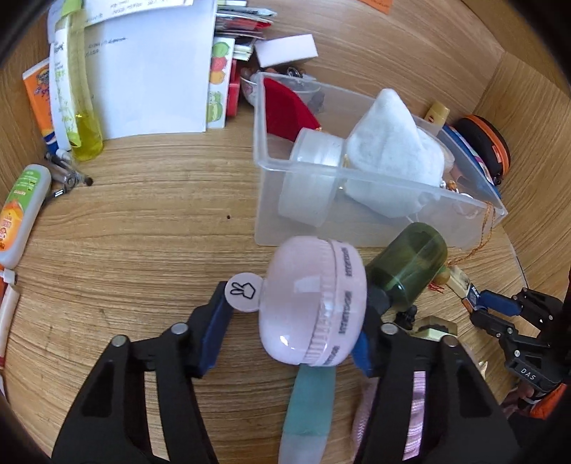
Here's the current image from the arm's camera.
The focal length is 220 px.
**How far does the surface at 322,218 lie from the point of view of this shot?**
The depth is 13.2cm.

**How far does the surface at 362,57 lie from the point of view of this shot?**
The depth is 25.9cm.

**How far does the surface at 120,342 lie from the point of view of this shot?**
The depth is 5.7cm.

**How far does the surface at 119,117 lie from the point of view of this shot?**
The depth is 17.1cm.

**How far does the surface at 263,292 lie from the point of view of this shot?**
The depth is 8.5cm.

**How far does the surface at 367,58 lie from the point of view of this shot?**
The depth is 26.0cm.

